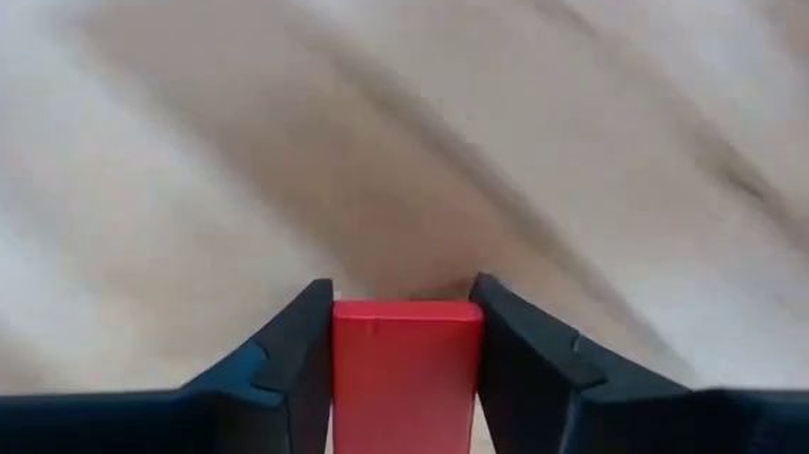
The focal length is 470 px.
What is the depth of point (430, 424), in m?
0.093
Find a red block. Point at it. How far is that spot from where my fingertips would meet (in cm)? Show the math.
Where the fingertips would meet: at (406, 297), depth ≈ 10.9 cm
Red block: at (407, 343), depth ≈ 8.7 cm
Ahead = object depth - fingertip depth = 8.7 - 10.9 = -2.2 cm
Right of the fingertips ≈ -0.2 cm
Down from the fingertips ≈ 0.5 cm
Distance = √(ahead² + right² + down²) = √((-2.2)² + (-0.2)² + 0.5²) = 2.3 cm
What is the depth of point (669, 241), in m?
0.110
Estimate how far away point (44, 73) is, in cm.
11.6
